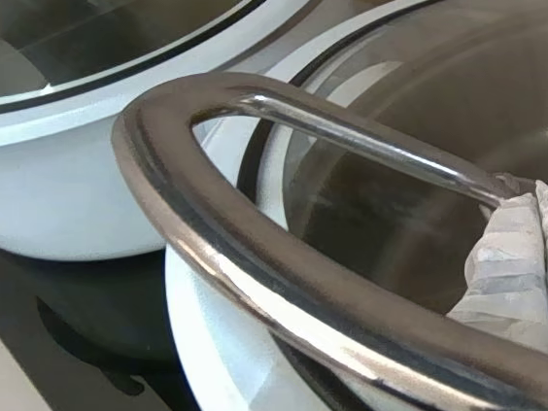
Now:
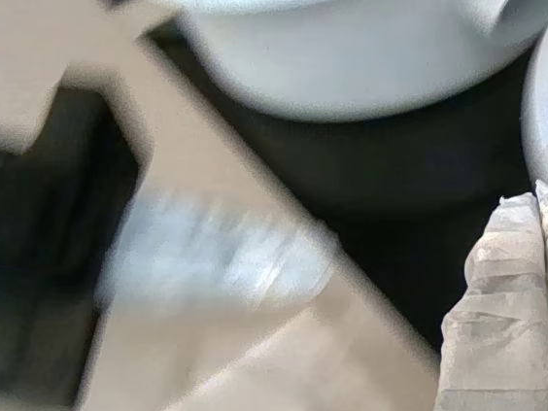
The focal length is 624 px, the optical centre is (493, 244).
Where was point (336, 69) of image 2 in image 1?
[74, 206]
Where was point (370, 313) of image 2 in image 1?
out of view
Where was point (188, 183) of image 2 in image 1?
out of view
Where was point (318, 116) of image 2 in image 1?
[70, 256]
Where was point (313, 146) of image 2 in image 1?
[61, 292]
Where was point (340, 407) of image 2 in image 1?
out of view
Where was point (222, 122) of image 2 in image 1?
out of view
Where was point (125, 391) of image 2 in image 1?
out of view
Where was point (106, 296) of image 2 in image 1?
out of view
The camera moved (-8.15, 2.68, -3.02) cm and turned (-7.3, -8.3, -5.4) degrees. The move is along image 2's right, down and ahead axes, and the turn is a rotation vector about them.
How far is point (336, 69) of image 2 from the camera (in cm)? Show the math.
Match in image 1: (74, 206)
Lens distortion: too large to triangulate
Estimated depth ≈ 41.6 cm
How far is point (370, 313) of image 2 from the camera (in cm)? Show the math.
Match in image 1: out of view, so can't triangulate
Estimated depth ≈ 35.2 cm
